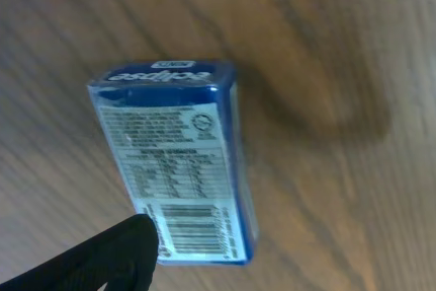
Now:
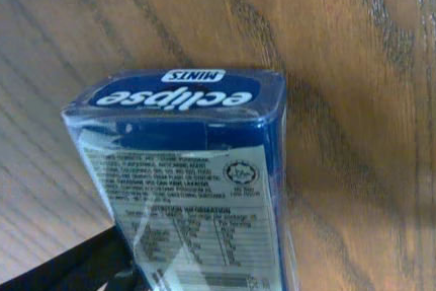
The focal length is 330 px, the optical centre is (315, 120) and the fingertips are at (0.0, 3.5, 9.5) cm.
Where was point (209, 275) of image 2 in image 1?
[185, 207]
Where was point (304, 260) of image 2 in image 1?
[270, 210]
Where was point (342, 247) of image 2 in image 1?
[298, 198]
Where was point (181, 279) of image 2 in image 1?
[164, 212]
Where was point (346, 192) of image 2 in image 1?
[293, 148]
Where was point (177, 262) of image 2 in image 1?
[161, 196]
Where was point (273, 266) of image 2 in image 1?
[229, 197]
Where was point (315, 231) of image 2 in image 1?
[275, 185]
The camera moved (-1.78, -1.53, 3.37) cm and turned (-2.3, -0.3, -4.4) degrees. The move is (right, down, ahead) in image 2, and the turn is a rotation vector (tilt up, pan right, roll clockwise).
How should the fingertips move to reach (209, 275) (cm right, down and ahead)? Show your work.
In image 1: (185, 207)
Lens distortion: small
Corrected for the turn = (185, 207) rotated by (2.3, 0.3, 4.4) degrees = (182, 183)
Disparity in y = 183 − 275 = -92 px
Pixels from centre = 183 − 120 = 63 px
Depth = (focal length × move down − pixels from centre × move ahead) ÷ disparity = (330 × (-1.53) − 63 × 3.37) ÷ (-92) = (-504.9 − 212.31) ÷ (-92) = -717.21 ÷ (-92) = 7.8 cm
Right of the camera = (x − centre x) × depth ÷ focal length = (209 − 315) × 7.8 ÷ 330 = -2.5 cm
Down from the camera = (y − centre y) × depth ÷ focal length = (275 − 120) × 7.8 ÷ 330 = 3.7 cm
From the fingertips = (right, down, depth) − fingertips = (-2.5, 3.7, 7.8) − (0.0, 3.5, 9.5) = (-2.5, 0.2, -1.7) cm
Between the fingers? maybe
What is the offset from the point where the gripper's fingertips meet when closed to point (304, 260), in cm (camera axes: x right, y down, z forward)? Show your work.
In image 1: (270, 210)
Lens distortion: small
Corrected for the turn = (270, 210) rotated by (2.3, 0.3, 4.4) degrees = (266, 192)
Disparity in y = 192 − 260 = -68 px
Pixels from centre = 192 − 120 = 72 px
Depth = (focal length × move down − pixels from centre × move ahead) ÷ disparity = (330 × (-1.53) − 72 × 3.37) ÷ (-68) = (-504.9 − 242.64) ÷ (-68) = -747.54 ÷ (-68) = 11.0 cm
Right of the camera = (x − centre x) × depth ÷ focal length = (304 − 315) × 11.0 ÷ 330 = -0.4 cm
Down from the camera = (y − centre y) × depth ÷ focal length = (260 − 120) × 11.0 ÷ 330 = 4.7 cm
From the fingertips = (right, down, depth) − fingertips = (-0.4, 4.7, 11.0) − (0.0, 3.5, 9.5) = (-0.4, 1.2, 1.5) cm
Between the fingers? maybe
